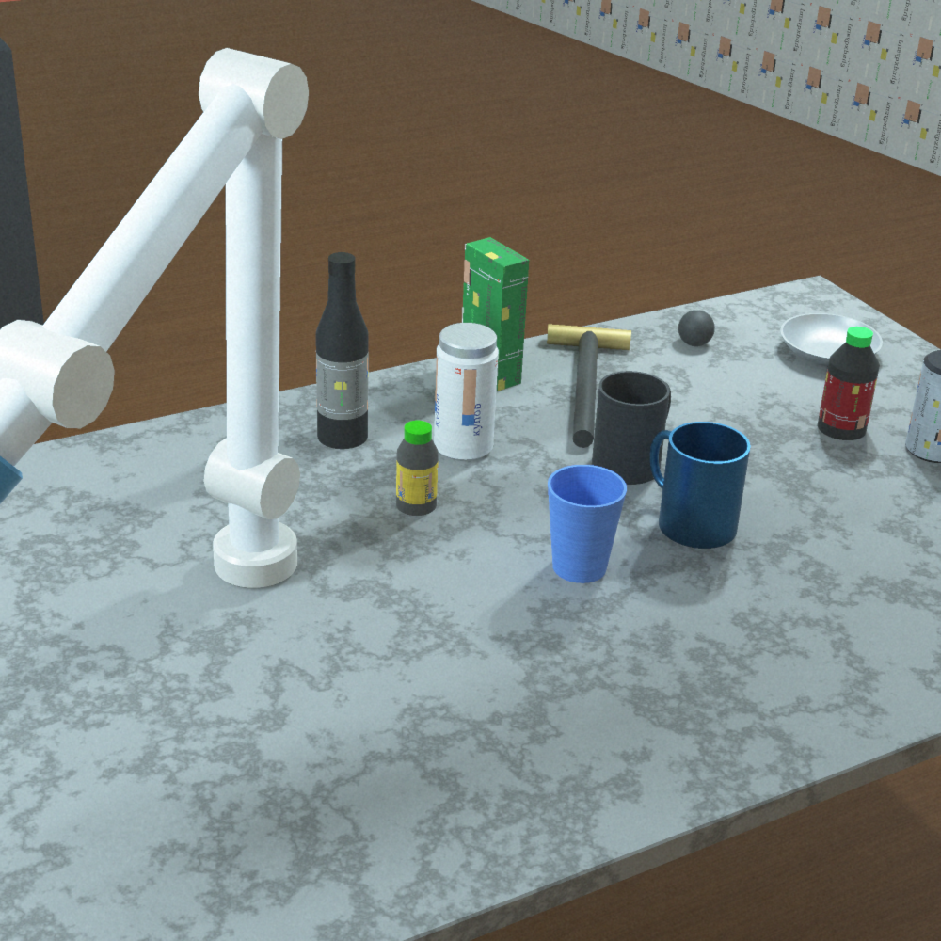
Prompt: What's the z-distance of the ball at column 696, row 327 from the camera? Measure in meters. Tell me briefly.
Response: I'd estimate 2.05 meters.

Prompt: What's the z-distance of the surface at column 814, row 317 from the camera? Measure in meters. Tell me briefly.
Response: I'd estimate 2.12 meters.

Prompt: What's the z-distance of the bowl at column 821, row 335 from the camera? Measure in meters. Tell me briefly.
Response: I'd estimate 2.11 meters.

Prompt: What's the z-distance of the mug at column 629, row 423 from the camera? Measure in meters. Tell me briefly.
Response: I'd estimate 1.74 meters.

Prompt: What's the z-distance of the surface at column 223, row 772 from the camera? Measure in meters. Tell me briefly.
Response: I'd estimate 1.36 meters.

